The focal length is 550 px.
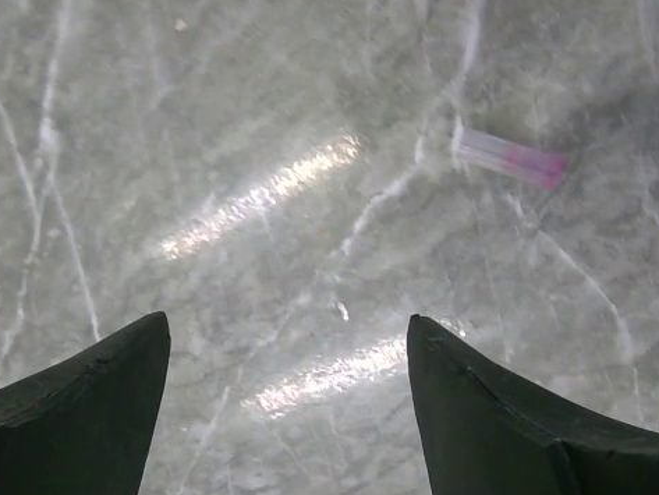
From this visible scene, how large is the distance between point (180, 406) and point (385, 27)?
227mm

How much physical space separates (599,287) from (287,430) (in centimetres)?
16.7

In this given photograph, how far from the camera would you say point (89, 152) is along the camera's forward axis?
285 millimetres

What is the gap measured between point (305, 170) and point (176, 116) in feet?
0.23

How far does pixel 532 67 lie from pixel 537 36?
11 millimetres

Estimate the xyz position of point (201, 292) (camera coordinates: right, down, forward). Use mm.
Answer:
(-68, 23, 285)

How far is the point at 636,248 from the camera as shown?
0.707 feet

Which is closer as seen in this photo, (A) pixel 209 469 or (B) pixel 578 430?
(B) pixel 578 430

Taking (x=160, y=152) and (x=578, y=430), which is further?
(x=160, y=152)

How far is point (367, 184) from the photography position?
0.796 ft

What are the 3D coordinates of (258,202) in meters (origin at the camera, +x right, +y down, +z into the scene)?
(-0.034, -0.021, 0.261)

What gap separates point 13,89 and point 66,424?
0.27 m

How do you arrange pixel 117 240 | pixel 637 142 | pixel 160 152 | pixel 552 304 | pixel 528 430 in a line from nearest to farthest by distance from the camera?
pixel 528 430, pixel 637 142, pixel 552 304, pixel 160 152, pixel 117 240

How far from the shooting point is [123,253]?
295mm

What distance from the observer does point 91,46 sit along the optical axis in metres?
0.27

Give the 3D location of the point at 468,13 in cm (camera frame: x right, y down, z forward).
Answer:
(5.3, -9.0, 21.4)

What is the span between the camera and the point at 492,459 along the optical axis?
0.264 feet

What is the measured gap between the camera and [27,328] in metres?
0.33

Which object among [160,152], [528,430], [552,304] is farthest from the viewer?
[160,152]

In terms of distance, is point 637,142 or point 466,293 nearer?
point 637,142

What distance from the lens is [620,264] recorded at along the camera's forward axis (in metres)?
0.22

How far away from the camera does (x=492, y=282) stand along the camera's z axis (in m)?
0.24

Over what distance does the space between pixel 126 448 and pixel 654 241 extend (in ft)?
0.66
